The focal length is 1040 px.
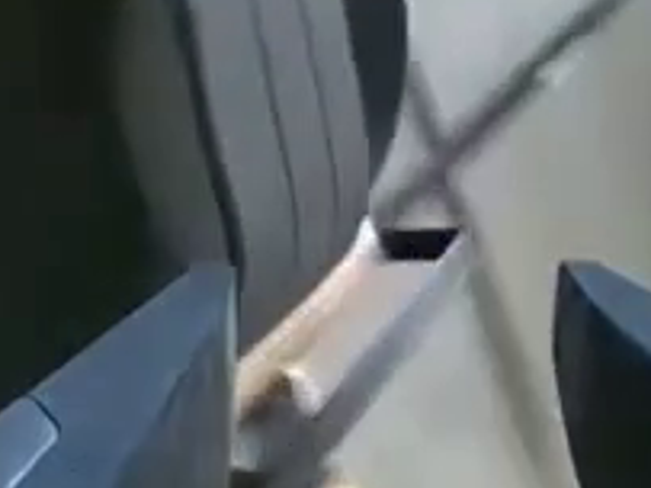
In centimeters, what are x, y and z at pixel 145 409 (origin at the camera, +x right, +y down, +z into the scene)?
(-1.2, 1.1, 7.3)

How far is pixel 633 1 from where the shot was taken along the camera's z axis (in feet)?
9.439

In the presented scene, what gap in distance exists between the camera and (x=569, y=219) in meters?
2.611

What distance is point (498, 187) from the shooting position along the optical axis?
93.67 inches

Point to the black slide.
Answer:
(261, 62)

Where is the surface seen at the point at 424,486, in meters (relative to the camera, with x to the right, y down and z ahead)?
(0.199, 0.481, 2.162)

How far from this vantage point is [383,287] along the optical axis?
28.5 cm

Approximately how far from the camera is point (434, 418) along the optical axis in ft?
7.197

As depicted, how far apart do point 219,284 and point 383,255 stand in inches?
7.81

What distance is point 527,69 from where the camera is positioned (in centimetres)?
246.9

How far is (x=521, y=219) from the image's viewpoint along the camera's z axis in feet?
8.029

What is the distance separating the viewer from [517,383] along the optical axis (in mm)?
2428
